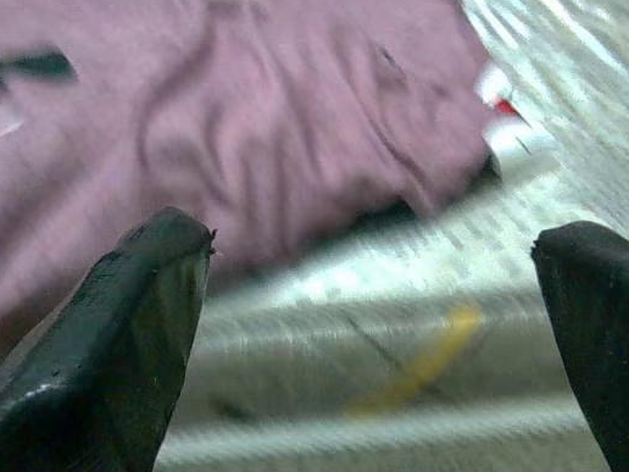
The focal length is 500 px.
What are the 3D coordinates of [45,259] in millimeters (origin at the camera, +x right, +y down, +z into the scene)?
(-112, 9, 212)

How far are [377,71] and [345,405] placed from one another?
8.04 inches

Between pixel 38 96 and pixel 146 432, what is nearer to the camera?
pixel 146 432

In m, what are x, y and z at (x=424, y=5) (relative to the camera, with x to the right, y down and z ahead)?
(0.105, -0.219, 0.461)

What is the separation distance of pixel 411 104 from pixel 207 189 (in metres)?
0.16

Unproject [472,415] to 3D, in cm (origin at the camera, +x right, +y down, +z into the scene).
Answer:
(8.4, 9.6, 26.7)

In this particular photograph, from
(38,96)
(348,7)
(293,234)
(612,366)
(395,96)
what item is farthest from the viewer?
(348,7)

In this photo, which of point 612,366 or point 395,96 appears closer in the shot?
point 612,366

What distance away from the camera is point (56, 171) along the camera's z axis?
0.745 feet

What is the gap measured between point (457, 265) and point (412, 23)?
267mm

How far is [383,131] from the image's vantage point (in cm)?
27.9

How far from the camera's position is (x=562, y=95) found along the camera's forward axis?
389 mm

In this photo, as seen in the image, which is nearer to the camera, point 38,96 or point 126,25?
point 38,96

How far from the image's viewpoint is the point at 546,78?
1.352ft

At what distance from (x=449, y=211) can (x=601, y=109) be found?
18.4cm

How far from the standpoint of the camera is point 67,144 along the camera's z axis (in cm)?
23.5

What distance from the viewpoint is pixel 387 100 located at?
30.5 centimetres

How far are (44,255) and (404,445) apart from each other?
0.20 metres

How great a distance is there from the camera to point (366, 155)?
26.5 centimetres

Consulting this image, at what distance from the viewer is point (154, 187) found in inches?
9.02

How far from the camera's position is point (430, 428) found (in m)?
0.27

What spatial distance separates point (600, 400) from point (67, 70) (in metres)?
0.45

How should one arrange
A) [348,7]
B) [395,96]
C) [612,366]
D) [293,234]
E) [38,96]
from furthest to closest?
[348,7] > [38,96] > [395,96] > [293,234] > [612,366]
